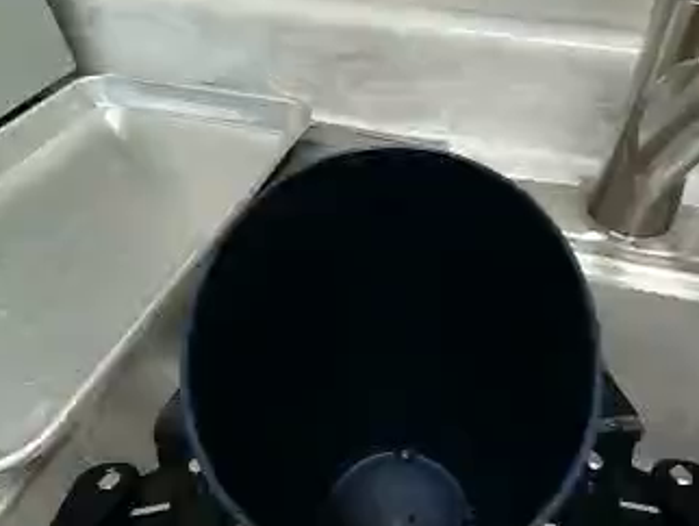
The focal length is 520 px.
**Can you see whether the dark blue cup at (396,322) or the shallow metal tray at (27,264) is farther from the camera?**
shallow metal tray

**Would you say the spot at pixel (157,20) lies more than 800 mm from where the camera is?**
no

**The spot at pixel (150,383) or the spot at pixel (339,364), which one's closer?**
spot at pixel (339,364)

